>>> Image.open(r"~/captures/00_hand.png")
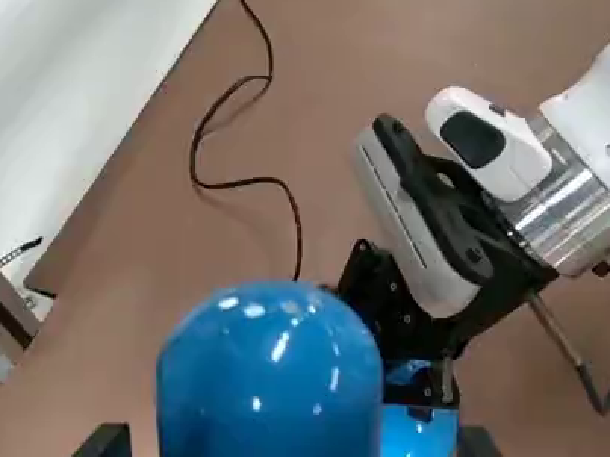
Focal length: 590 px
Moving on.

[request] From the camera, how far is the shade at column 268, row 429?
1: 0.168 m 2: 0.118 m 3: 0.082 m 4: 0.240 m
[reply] 2
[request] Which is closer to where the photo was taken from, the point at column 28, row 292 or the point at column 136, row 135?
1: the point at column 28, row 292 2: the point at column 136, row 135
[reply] 1
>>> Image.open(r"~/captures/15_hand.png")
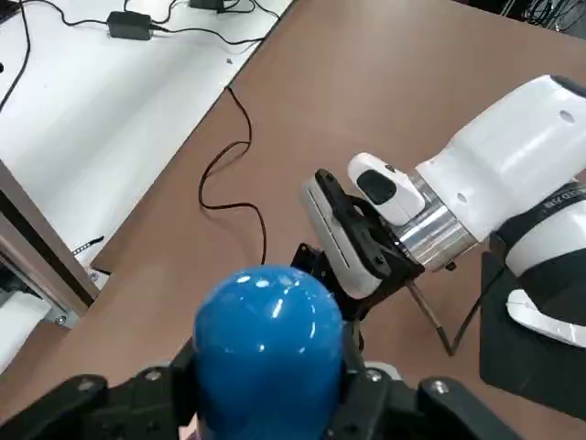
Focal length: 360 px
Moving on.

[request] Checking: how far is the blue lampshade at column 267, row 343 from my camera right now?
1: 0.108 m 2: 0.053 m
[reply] 1
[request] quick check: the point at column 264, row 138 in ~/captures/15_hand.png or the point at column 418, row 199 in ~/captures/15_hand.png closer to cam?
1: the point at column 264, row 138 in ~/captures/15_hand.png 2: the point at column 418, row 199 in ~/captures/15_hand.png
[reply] 2
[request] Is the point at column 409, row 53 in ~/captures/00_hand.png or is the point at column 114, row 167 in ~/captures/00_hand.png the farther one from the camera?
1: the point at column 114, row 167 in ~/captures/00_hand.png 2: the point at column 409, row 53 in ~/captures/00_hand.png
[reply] 2
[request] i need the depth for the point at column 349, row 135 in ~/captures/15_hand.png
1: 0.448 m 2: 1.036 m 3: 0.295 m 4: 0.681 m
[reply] 4
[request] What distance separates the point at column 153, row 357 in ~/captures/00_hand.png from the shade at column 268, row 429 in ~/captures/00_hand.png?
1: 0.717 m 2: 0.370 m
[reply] 2
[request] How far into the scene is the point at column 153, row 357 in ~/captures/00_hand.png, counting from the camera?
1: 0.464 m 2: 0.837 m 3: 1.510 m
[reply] 1
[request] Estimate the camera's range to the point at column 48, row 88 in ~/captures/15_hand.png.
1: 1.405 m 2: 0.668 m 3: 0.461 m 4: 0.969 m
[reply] 2
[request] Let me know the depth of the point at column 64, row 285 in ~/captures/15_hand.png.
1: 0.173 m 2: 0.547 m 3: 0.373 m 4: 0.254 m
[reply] 3
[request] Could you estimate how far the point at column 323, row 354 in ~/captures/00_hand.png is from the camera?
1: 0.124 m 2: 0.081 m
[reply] 1
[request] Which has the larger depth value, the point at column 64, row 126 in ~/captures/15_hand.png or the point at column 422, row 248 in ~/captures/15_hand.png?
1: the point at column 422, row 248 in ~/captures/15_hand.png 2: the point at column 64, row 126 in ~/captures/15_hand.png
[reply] 2
